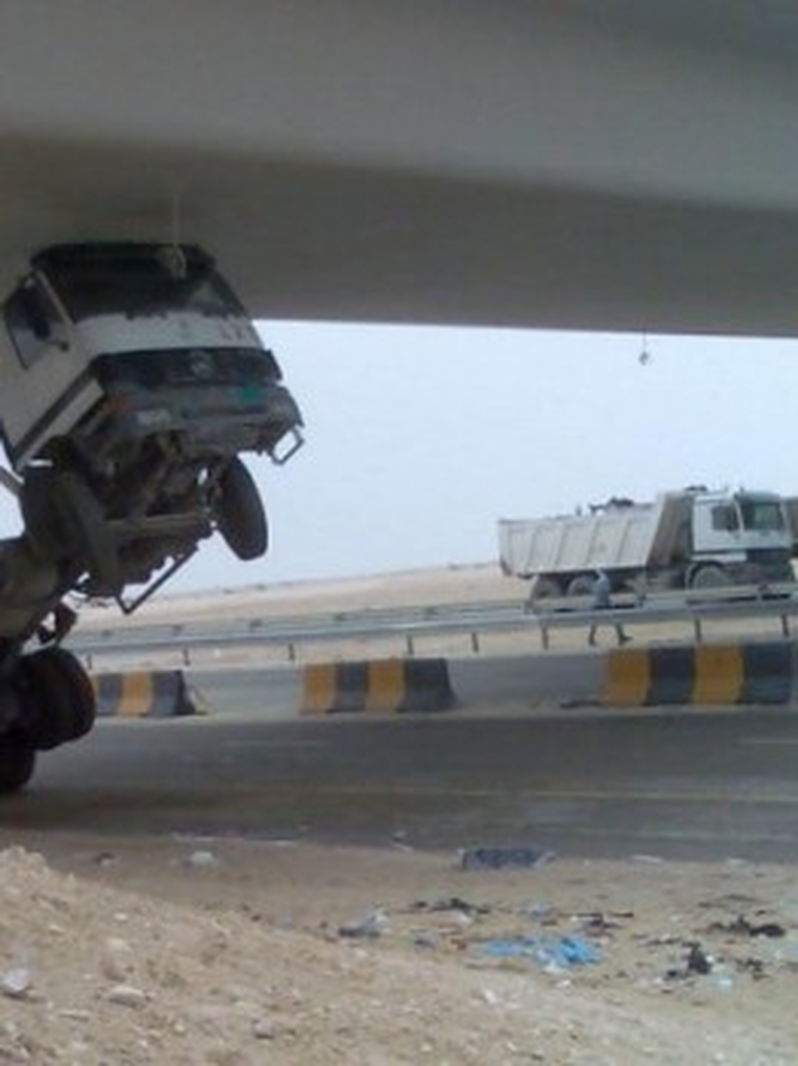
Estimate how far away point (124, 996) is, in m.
6.72
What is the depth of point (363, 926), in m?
11.60
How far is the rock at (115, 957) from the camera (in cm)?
713.5
